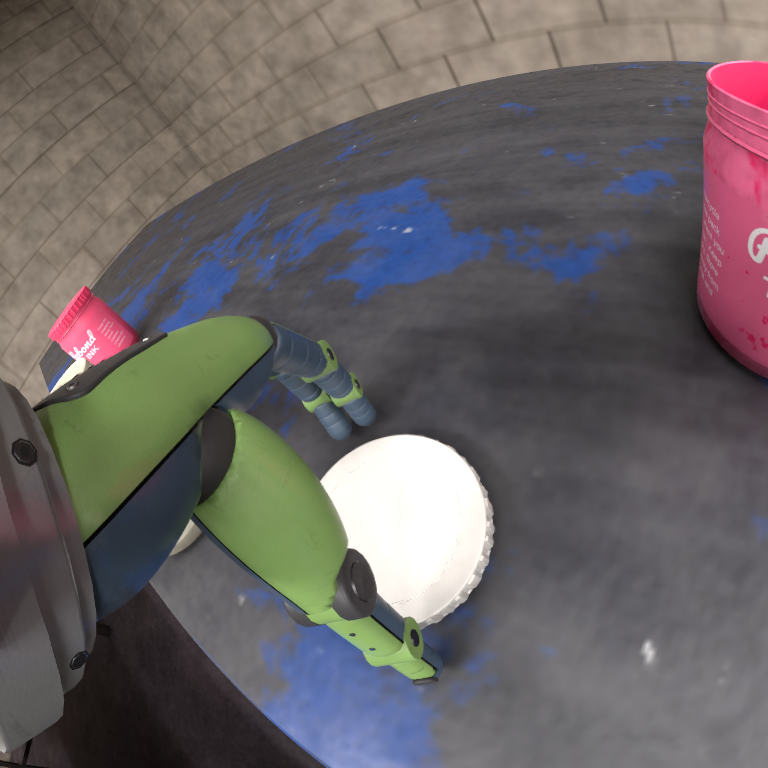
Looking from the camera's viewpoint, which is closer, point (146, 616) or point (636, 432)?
point (636, 432)

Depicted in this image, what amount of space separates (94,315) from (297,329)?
1.300 ft

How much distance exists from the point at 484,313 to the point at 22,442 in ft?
0.802

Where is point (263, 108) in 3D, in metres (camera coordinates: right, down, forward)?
(-0.612, -1.399, 1.606)

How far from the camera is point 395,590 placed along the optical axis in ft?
0.518

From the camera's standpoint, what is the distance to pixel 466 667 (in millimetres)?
136

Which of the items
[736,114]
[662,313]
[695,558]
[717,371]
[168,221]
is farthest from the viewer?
[168,221]

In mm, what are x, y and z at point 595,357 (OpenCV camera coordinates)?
(113, -14, 191)

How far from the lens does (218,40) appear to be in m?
1.269

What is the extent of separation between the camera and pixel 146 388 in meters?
0.064

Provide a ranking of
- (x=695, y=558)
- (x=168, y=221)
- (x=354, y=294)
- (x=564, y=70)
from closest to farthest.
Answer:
1. (x=695, y=558)
2. (x=354, y=294)
3. (x=564, y=70)
4. (x=168, y=221)

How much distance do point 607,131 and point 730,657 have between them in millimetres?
448

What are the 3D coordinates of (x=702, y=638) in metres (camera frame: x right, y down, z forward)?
(0.124, 0.099, 0.095)

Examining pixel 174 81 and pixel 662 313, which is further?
pixel 174 81

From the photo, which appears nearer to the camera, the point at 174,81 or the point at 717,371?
the point at 717,371

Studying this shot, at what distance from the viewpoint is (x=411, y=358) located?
25.4 cm

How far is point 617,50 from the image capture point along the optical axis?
0.779 meters

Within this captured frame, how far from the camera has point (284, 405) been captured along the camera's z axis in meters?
0.287

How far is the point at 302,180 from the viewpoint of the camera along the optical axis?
0.625 m

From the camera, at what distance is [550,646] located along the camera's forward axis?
126 mm

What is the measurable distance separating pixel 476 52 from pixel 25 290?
2393 mm

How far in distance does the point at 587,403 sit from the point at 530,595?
0.096 meters

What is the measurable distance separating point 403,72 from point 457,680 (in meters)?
1.721
